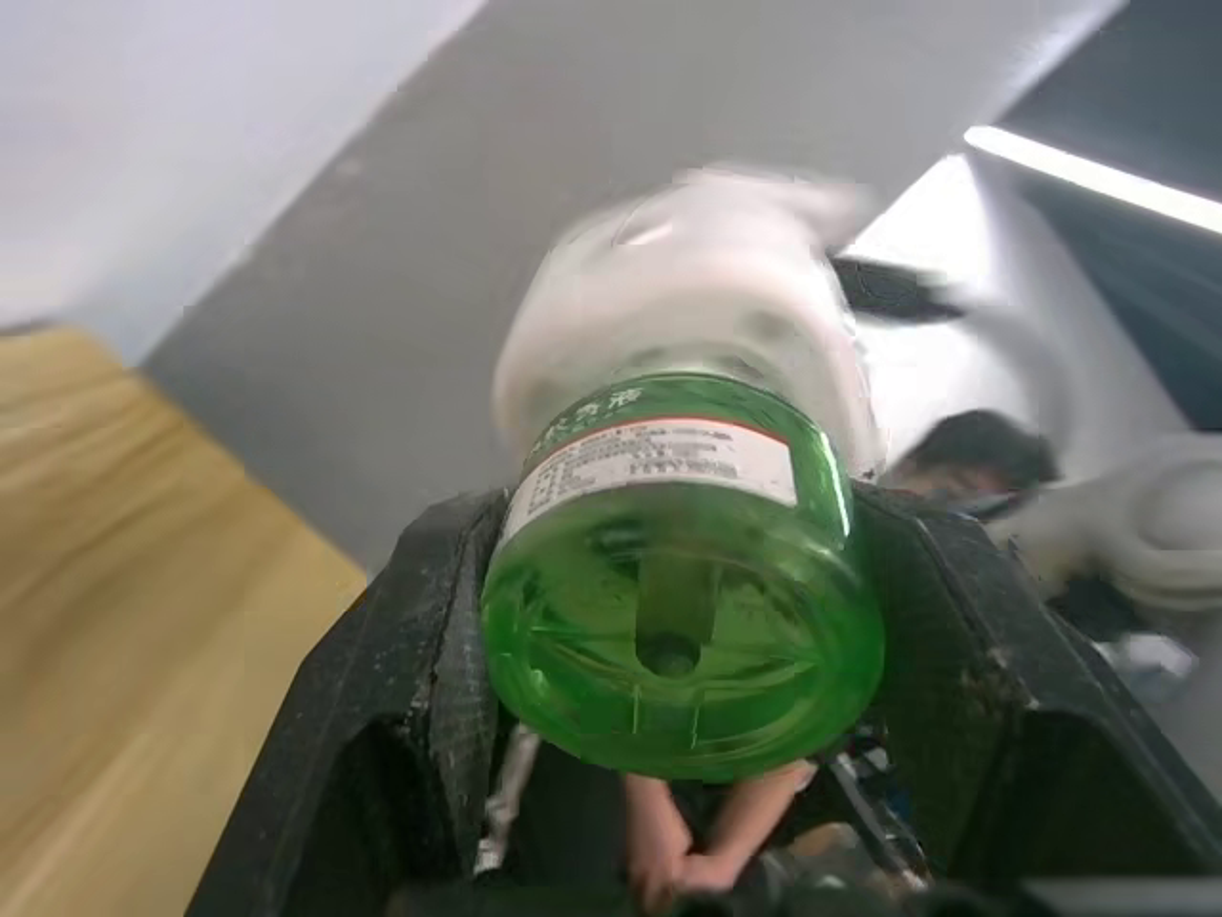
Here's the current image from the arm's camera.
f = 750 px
Say the depth of the translucent green round bottle. No need to be exact. Tell me briefly.
3 inches or so.

Would the translucent green round bottle make it through a 1 inch-wide passage?
no

